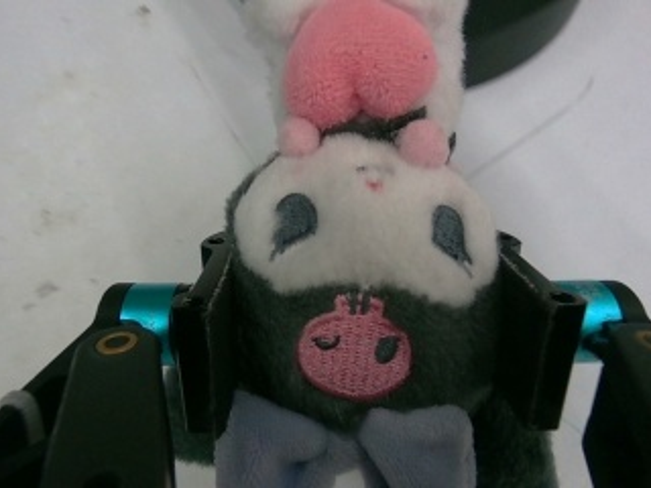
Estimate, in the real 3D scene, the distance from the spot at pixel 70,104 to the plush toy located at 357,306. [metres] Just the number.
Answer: 0.206
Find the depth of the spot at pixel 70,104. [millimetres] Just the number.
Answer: 207
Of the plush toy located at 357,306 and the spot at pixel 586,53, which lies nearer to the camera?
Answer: plush toy located at 357,306
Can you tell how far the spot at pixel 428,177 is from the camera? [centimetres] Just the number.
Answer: 7.0
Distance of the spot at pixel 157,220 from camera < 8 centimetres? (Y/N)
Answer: N
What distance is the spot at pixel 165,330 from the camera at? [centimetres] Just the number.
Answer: 7.2
